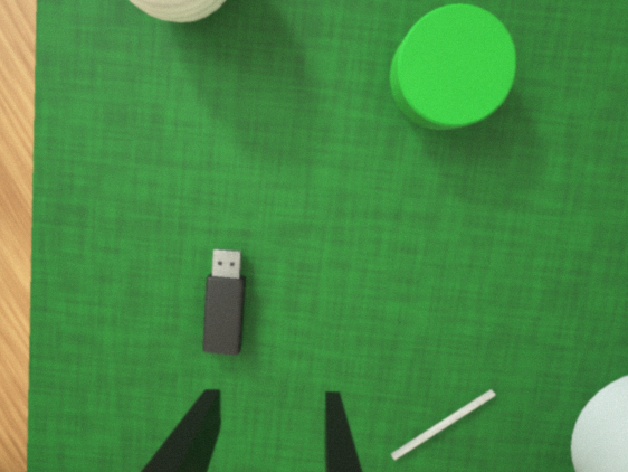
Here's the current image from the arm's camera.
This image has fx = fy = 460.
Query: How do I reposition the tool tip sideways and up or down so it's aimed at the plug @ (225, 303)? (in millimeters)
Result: 29 left, then 3 up
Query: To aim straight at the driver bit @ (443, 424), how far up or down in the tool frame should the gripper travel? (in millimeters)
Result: 56 down
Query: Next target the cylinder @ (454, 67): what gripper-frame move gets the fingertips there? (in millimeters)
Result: 63 right, then 100 up, then 64 forward
